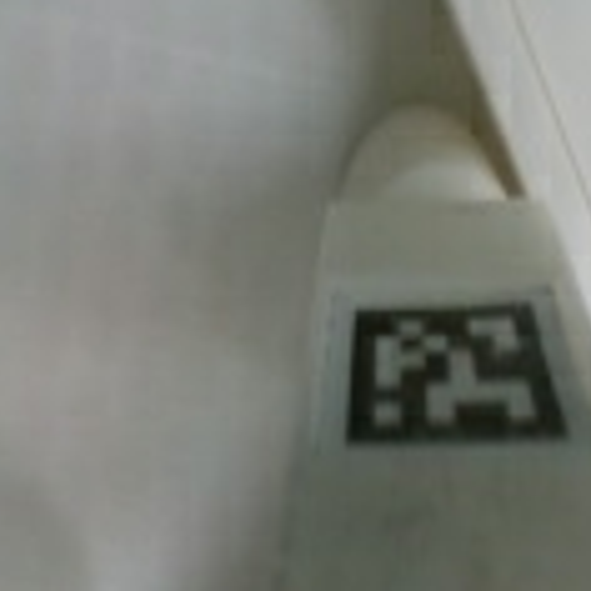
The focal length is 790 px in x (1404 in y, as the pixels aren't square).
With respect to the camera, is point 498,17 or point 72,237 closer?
point 498,17

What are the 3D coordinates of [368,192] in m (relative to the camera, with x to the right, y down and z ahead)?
(0.012, -0.010, 0.131)

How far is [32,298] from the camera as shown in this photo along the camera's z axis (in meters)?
0.151

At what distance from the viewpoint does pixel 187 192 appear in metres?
0.146

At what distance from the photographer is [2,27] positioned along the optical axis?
14.2cm

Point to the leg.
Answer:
(458, 428)

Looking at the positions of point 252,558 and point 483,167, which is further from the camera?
point 252,558

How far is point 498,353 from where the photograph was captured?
0.282ft

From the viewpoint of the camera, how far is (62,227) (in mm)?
148

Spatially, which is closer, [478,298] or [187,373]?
[478,298]

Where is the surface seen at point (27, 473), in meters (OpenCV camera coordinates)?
(-0.050, 0.019, 0.157)

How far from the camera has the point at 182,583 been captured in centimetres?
16.0

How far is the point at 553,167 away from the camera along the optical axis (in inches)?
4.57

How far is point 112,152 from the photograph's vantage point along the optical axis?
145 mm

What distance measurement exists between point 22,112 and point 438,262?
0.260ft

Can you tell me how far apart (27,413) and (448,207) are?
8.4 cm

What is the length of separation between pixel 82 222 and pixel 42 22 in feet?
0.066

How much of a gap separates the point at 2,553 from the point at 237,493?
4.5 centimetres
